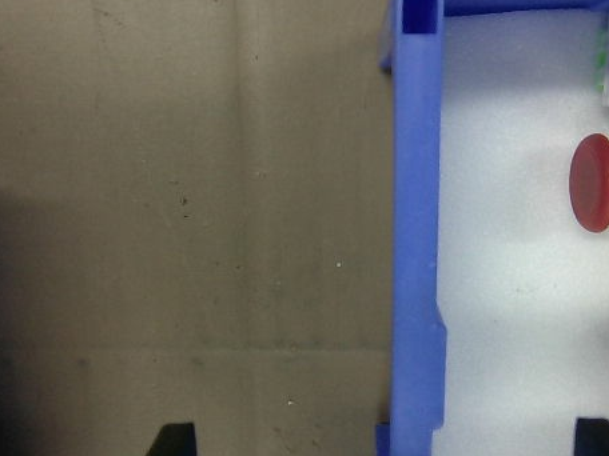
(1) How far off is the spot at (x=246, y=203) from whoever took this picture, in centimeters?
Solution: Approximately 29.2 cm.
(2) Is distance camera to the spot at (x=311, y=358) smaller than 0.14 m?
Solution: no
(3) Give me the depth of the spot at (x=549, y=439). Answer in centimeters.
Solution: Roughly 28.1 cm from the viewpoint.
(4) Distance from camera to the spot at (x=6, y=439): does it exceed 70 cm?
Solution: no
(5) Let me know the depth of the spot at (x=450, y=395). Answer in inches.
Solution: About 11.1 in.
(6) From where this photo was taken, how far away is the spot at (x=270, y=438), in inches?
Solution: Roughly 12.5 in.
